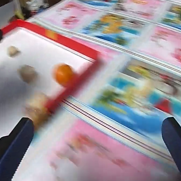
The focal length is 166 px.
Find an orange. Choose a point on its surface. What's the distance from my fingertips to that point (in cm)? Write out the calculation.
Where the fingertips would meet: at (98, 119), depth ≈ 12.9 cm
Orange: at (63, 73), depth ≈ 22.7 cm
Forward = object depth - fingertip depth = 22.7 - 12.9 = 9.8 cm
Right of the fingertips ≈ -4.7 cm
Down from the fingertips ≈ -3.8 cm
Straight-line distance = sqrt(forward^2 + right^2 + down^2) = sqrt(9.8^2 + (-4.7)^2 + (-3.8)^2) = 11.5 cm
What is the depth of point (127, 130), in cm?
18.8
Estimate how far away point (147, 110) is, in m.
0.21
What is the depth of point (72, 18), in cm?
40.9
